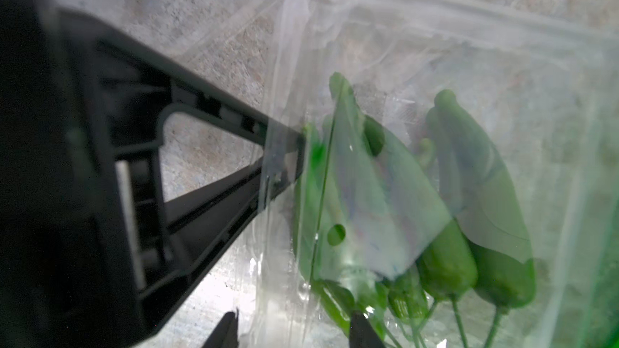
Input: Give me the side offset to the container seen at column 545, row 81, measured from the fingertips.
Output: 0.160 m right
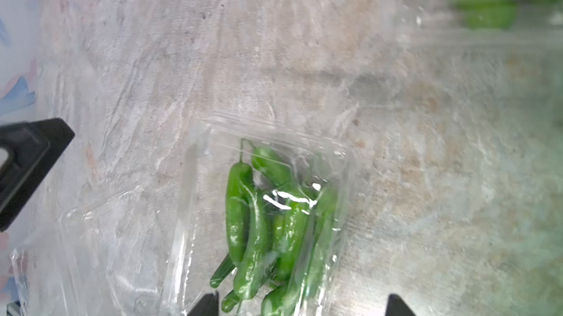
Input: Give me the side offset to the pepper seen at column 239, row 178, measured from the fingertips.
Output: 0.059 m left
